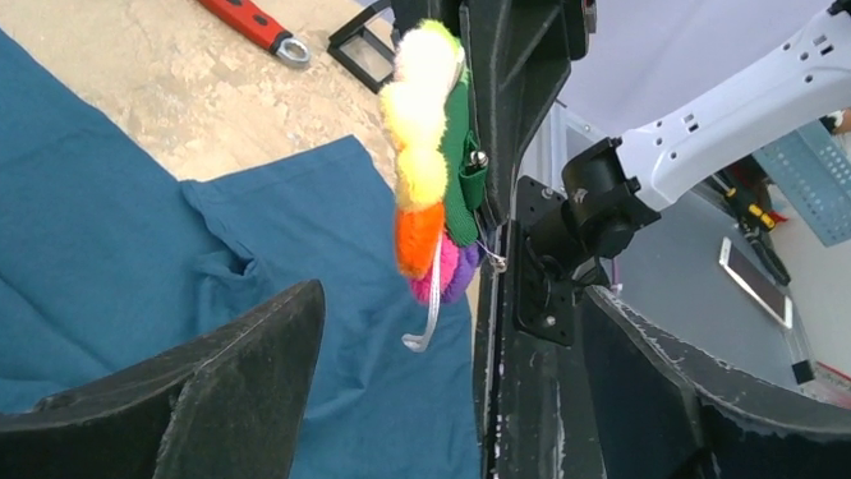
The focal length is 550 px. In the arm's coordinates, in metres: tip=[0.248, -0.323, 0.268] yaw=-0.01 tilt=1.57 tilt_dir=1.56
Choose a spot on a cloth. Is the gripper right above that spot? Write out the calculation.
Cloth: at (100, 258)
Going straight down, the gripper lands at: (451, 295)
Gap right in the picture: about -0.112 m
Gap up in the picture: about 0.121 m
Picture right, in the arm's axes = (cos(yaw), sin(yaw)) = (cos(-0.01), sin(-0.01)) = (1.000, -0.010)
Picture up, in the arm's axes = (-sin(yaw), cos(yaw)) = (0.010, 1.000)
Move = gap right * picture right + gap up * picture up = -0.112 * (1.000, -0.010) + 0.121 * (0.010, 1.000) = (-0.111, 0.122) m
Goal = tip + move = (0.248, -0.323) + (-0.111, 0.122) = (0.137, -0.201) m
Distance to move = sqrt((-0.111)^2 + 0.122^2) = 0.165 m
Lined up (within 0.02 m)? 0.165 >= 0.02, so no
